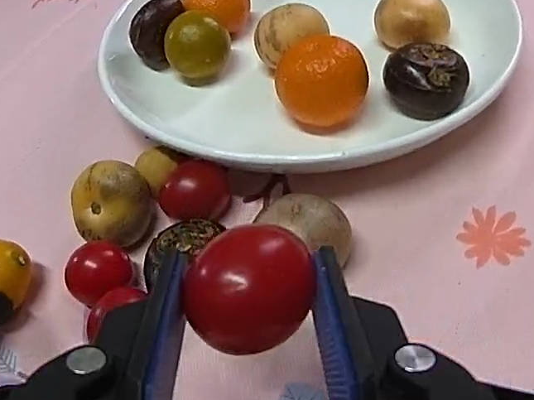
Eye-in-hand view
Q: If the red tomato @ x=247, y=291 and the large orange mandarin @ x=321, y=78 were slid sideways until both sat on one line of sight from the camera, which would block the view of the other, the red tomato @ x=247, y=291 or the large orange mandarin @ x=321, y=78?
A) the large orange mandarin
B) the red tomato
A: B
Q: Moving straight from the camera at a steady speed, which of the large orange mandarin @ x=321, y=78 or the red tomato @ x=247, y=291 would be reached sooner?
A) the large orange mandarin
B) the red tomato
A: B
